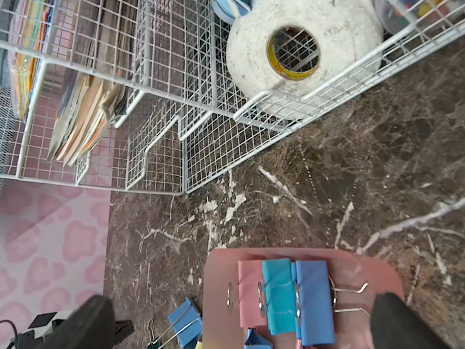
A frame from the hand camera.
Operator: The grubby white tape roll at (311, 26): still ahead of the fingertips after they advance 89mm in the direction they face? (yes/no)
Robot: Yes
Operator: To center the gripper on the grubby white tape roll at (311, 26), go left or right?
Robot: Should be right.
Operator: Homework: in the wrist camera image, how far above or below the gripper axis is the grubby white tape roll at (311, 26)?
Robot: 53mm up relative to the gripper axis.
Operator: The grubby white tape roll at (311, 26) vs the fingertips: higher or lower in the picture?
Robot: The grubby white tape roll at (311, 26) is higher in the picture.
